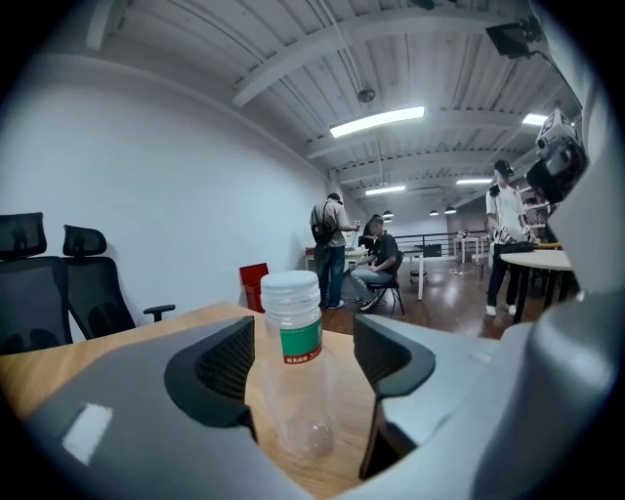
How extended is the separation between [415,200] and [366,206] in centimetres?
149.6

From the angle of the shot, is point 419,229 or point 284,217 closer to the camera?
point 284,217

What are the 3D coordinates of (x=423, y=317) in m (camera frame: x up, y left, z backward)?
(-0.755, -1.233, -1.287)

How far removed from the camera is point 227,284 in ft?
3.75

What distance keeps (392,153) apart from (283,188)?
2.43 m

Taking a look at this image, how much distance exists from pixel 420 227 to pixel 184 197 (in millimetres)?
5070

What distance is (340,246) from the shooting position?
1752mm

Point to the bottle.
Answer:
(290,391)

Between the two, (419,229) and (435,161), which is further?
(419,229)

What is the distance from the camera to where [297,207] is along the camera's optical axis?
2103 millimetres

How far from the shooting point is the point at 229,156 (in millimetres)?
1158

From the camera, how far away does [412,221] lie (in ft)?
12.43

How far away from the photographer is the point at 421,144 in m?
2.04

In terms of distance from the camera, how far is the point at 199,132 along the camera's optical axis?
2.835 feet

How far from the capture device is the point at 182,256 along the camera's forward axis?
843 mm

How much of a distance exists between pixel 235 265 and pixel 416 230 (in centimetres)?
462.0

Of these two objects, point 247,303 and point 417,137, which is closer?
point 247,303

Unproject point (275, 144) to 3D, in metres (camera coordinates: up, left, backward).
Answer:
(1.402, 0.459, -1.694)
